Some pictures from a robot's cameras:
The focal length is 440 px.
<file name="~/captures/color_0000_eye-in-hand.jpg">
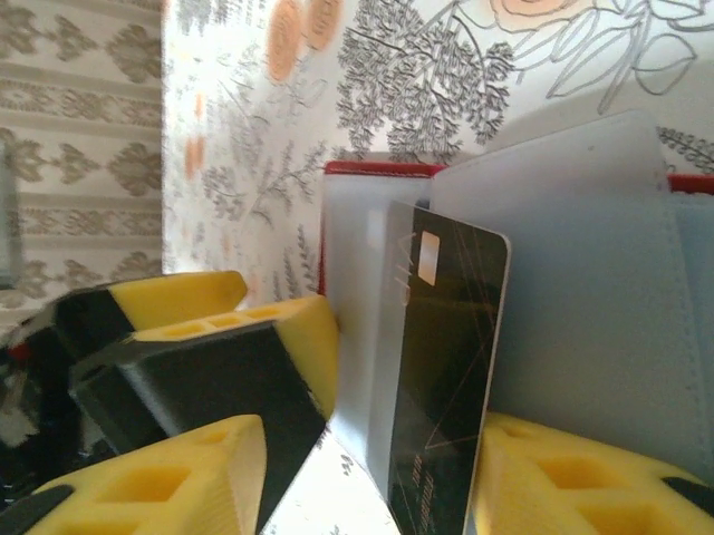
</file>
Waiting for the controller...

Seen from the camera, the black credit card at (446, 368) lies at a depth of 4 in.
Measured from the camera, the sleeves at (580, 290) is 3 in away.
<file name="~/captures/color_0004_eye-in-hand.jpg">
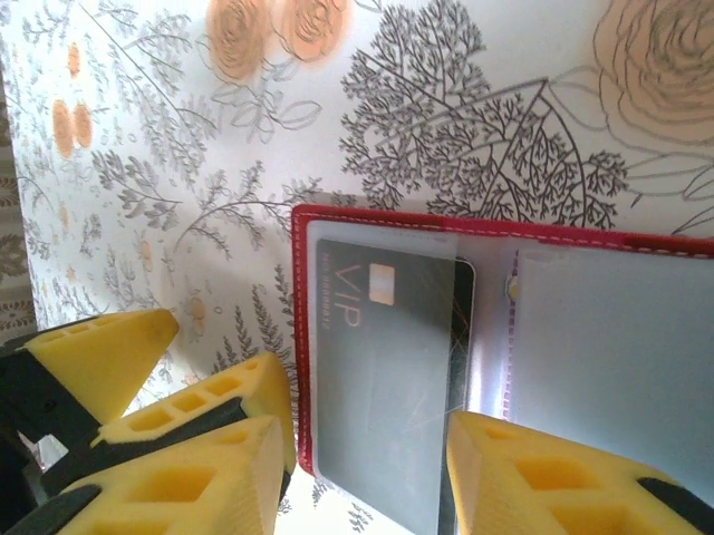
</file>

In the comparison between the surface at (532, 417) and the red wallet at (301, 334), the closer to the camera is the surface at (532, 417).
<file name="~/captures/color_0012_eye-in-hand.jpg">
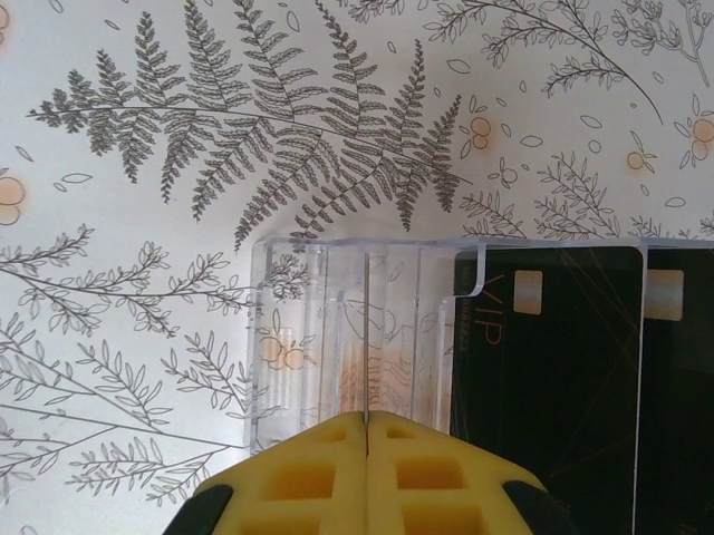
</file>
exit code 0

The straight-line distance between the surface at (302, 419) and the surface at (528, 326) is 4 in.
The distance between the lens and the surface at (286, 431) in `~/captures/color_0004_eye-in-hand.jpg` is 6 in.
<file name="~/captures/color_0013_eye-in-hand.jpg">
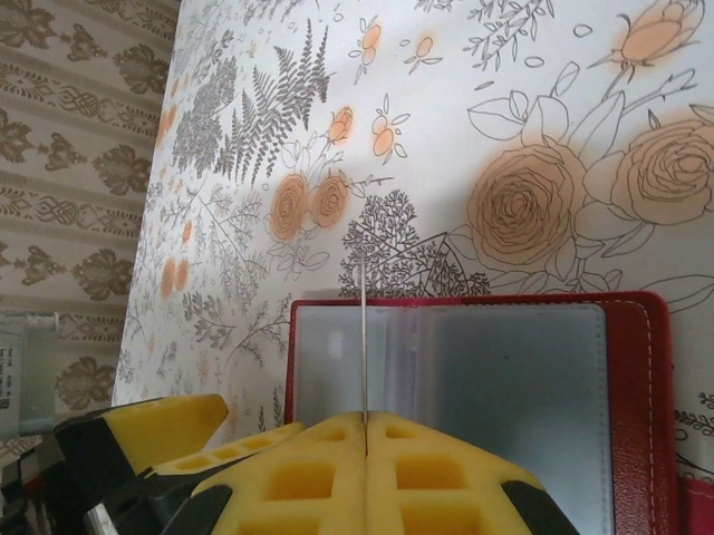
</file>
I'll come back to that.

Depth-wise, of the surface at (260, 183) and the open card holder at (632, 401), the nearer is the open card holder at (632, 401).
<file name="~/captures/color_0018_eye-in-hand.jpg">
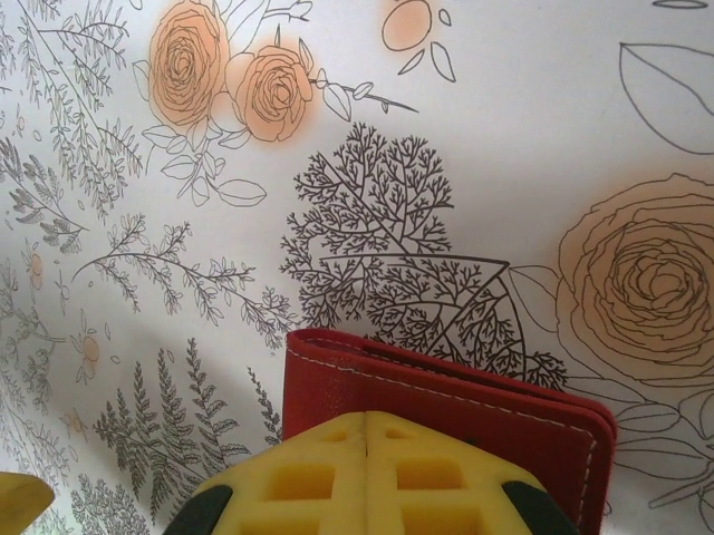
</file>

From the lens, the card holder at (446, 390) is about 3 in away.
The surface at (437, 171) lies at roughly 4 in from the camera.
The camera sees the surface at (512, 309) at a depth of 4 in.
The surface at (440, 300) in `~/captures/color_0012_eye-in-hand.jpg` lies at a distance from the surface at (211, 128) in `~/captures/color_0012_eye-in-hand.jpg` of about 4 in.
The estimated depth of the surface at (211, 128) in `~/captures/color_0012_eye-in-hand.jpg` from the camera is 6 in.
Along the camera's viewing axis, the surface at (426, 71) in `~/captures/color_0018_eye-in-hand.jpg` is 4 in out.
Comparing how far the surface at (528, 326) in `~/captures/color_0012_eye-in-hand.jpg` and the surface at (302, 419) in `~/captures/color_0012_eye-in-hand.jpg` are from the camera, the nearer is the surface at (528, 326) in `~/captures/color_0012_eye-in-hand.jpg`.
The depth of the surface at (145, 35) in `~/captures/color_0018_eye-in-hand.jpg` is 6 in.
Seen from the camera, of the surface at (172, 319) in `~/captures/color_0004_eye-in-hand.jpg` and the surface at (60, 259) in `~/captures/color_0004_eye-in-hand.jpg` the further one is the surface at (60, 259) in `~/captures/color_0004_eye-in-hand.jpg`.
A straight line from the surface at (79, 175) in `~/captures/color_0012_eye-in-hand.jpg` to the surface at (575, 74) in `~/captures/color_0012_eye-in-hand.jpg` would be 8 in long.
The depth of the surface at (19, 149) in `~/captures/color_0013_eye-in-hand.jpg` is 20 in.
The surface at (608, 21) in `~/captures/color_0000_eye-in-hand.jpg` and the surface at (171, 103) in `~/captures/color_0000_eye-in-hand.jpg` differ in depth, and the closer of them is the surface at (608, 21) in `~/captures/color_0000_eye-in-hand.jpg`.
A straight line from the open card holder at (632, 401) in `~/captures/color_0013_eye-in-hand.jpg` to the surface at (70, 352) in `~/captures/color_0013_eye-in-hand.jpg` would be 25 in long.
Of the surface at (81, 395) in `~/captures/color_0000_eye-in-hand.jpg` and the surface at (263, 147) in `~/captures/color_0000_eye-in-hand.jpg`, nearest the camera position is the surface at (81, 395) in `~/captures/color_0000_eye-in-hand.jpg`.
